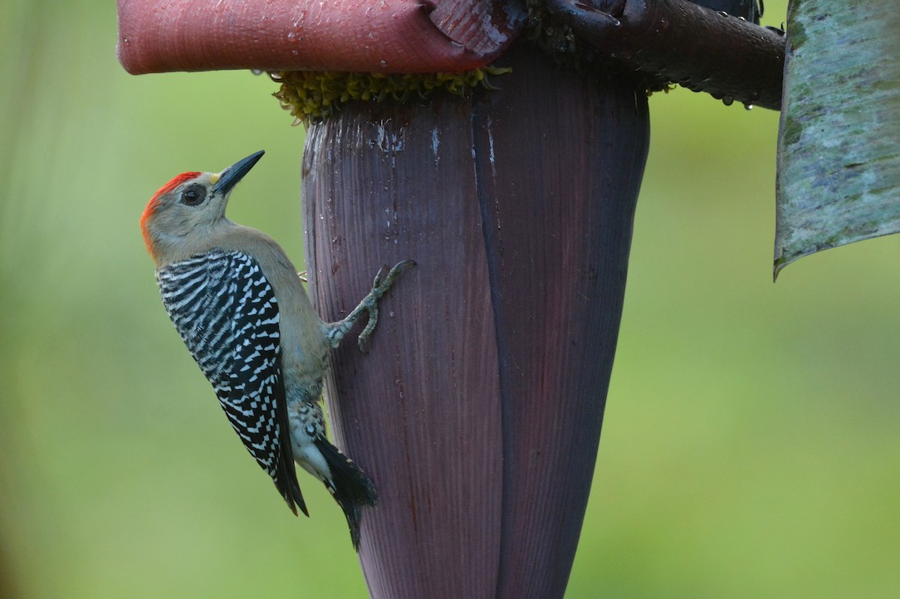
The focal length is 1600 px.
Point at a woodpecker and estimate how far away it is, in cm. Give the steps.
Pixel: (256, 333)
Opposite edges: (178, 175), (358, 545)
Size in the image = √((358 − 178)² + (545 − 175)²) = 411 px
Real size ≈ 17.0 cm
Depth = focal length × real size / size in the image = 1600 × 17.0 / 411 = 66.2 cm
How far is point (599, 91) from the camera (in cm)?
53.5
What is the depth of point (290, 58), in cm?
50.6
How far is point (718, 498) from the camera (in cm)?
88.6
